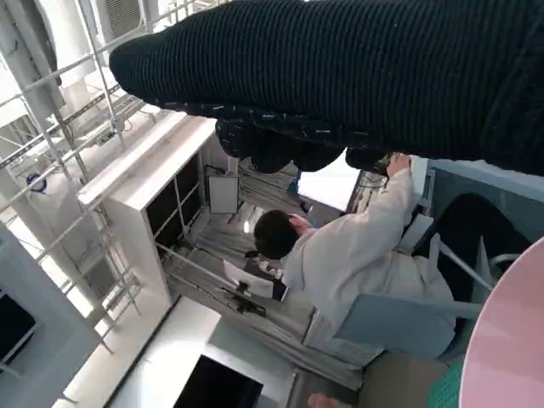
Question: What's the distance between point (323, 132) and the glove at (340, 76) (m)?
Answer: 0.013m

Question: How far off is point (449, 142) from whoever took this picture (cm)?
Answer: 6.5cm

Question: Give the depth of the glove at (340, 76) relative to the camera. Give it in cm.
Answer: 6.5cm

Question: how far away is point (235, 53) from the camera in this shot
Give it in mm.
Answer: 72mm

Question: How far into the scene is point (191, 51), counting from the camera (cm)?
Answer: 7.5cm

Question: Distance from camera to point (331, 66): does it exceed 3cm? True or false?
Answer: True

